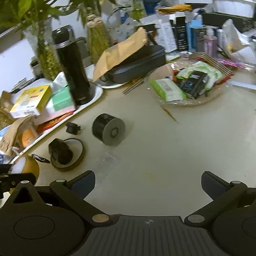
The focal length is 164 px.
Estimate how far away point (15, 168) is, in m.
0.165
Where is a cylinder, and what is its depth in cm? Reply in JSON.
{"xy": [108, 128], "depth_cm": 29.9}
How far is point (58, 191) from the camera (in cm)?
7.0
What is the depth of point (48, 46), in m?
0.398
